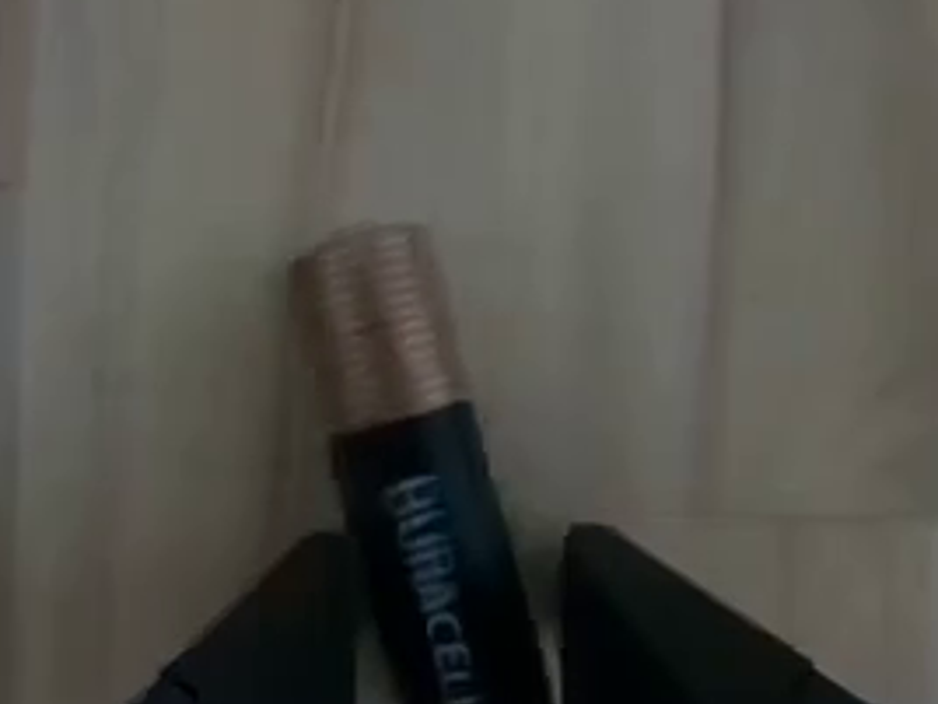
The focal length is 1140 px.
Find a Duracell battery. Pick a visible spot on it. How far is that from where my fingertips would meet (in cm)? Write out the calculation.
Where the fingertips would meet: at (435, 579), depth ≈ 10.9 cm
Duracell battery: at (428, 527), depth ≈ 9.9 cm
Ahead = object depth − fingertip depth = 9.9 − 10.9 = -1.0 cm
Right of the fingertips ≈ -0.2 cm
Down from the fingertips ≈ -0.6 cm
Distance = √(ahead² + right² + down²) = √((-1.0)² + (-0.2)² + (-0.6)²) = 1.2 cm
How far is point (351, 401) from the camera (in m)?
0.101
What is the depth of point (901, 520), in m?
0.108
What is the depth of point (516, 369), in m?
0.107
